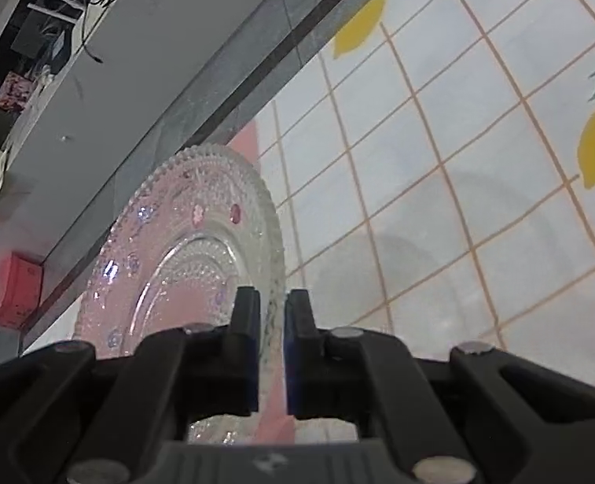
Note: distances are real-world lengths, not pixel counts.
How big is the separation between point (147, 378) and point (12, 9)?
5.818 feet

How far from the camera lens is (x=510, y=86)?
251 millimetres

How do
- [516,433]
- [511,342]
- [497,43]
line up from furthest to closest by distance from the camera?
1. [497,43]
2. [511,342]
3. [516,433]

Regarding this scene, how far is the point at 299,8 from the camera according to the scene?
4.070ft

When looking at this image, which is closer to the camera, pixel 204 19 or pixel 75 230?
pixel 204 19

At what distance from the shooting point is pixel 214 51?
1.46 metres

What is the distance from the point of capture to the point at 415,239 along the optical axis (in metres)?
0.27

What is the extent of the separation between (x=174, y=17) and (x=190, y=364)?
1417mm

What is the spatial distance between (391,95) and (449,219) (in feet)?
0.29

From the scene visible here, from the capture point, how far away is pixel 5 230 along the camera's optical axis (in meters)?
1.92

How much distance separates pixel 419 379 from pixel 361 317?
0.648 feet

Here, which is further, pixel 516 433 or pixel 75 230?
pixel 75 230

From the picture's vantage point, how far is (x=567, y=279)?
20.8cm

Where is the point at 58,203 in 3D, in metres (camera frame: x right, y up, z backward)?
(-0.789, 0.114, -1.838)

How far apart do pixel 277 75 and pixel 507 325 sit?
3.551 feet

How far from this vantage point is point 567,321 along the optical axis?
0.20 meters

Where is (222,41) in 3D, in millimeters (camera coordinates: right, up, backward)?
(-191, 511, -1441)

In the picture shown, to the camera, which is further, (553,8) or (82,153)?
(82,153)

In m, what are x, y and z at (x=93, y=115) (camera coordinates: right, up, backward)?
(-0.576, 0.349, -1.571)

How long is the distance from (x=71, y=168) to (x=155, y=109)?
1.166ft

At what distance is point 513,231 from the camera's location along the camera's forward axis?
0.23m

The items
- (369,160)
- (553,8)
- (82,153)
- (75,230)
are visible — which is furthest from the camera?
(75,230)

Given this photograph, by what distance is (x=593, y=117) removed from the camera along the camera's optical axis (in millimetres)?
214
